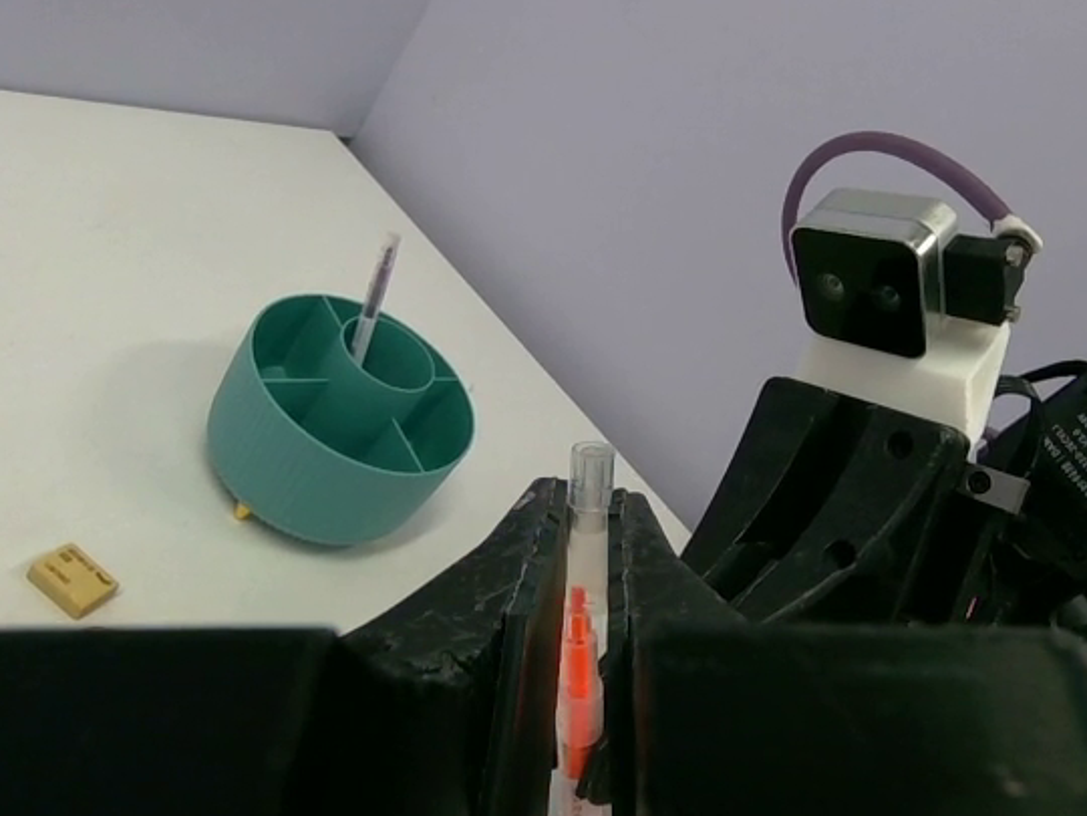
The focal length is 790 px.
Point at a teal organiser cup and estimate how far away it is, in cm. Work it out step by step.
Position in the image: (323, 486)
Edges: (228, 370), (444, 478)
Size in the image = √((444 - 228)² + (478 - 370)²) = 241 px
Real size ≈ 13.5 cm
Depth = focal length × real size / size in the image = 790 × 13.5 / 241 = 44.3 cm
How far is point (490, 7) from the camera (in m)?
0.801
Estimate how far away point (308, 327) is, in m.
0.510
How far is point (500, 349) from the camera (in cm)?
79.3
